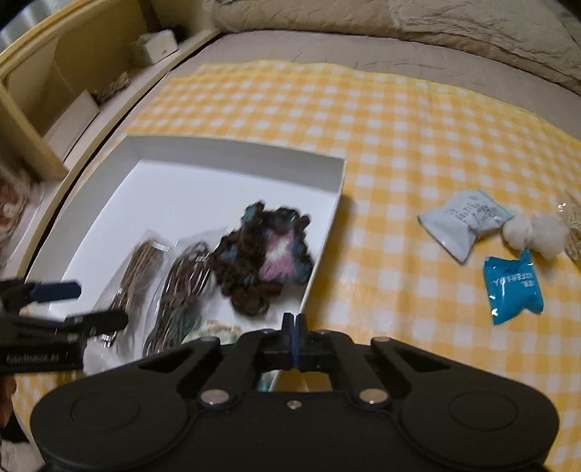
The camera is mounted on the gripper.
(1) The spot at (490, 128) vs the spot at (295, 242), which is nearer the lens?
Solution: the spot at (295, 242)
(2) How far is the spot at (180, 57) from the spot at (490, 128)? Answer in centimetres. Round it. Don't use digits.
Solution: seventy-one centimetres
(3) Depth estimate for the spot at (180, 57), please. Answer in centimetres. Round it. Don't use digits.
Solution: fifty-two centimetres
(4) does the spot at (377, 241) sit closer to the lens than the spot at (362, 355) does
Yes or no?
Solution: no
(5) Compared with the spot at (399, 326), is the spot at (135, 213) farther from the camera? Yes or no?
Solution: yes
